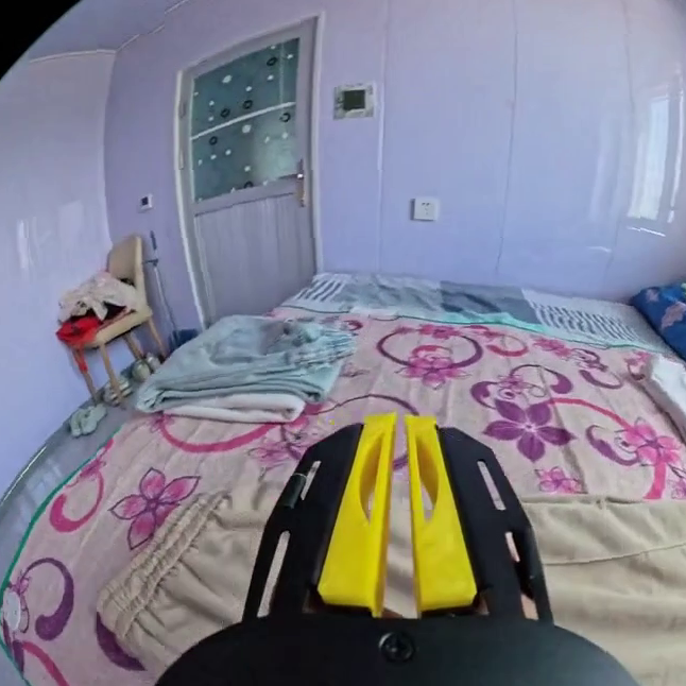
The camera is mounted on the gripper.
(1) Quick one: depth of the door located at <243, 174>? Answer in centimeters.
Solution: 233.7 cm
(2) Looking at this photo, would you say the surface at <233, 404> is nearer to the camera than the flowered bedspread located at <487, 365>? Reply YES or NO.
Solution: YES
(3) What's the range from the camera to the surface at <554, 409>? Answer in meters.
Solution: 0.680 m
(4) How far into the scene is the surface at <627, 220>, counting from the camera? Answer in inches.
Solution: 56.8 in
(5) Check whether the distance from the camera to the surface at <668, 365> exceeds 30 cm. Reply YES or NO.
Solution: YES
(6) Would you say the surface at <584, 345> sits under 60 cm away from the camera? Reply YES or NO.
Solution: NO
